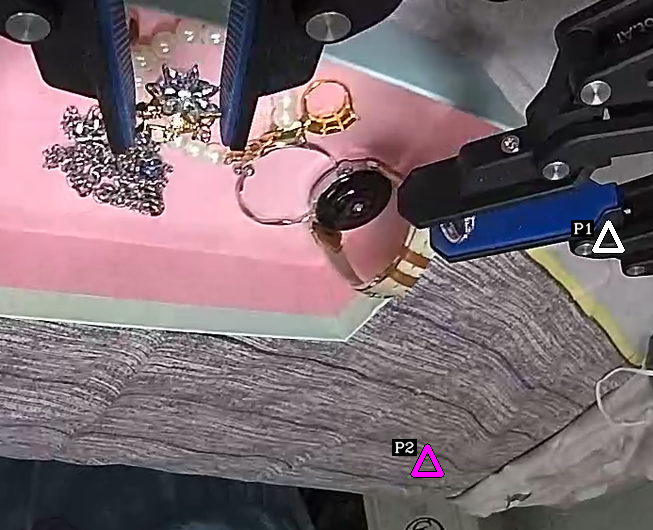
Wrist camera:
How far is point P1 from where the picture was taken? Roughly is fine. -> Roughly 16 centimetres
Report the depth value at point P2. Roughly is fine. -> Roughly 63 centimetres
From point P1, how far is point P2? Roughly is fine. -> Roughly 52 centimetres
